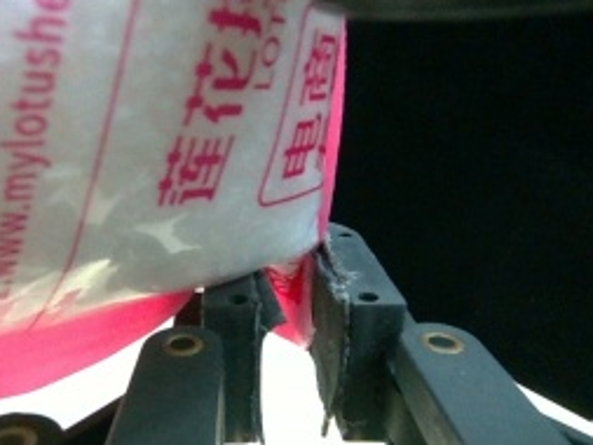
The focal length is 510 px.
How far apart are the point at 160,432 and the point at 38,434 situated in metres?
0.015

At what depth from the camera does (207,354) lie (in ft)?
0.219

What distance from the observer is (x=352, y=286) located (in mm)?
80

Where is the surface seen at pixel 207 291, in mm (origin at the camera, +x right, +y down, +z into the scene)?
(-14, 11, 79)

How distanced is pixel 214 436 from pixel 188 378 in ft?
0.034

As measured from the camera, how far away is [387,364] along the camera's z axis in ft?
0.256

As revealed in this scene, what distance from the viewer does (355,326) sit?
0.247 ft

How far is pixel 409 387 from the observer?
69 mm

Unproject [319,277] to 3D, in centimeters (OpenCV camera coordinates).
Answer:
(0.4, 0.9, 8.7)

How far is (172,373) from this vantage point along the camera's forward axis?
62 mm

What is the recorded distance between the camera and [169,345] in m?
0.069

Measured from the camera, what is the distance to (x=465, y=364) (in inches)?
2.72

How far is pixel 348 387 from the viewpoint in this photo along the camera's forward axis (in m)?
0.080

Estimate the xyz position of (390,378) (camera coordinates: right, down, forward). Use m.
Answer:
(0.014, 0.023, 0.078)
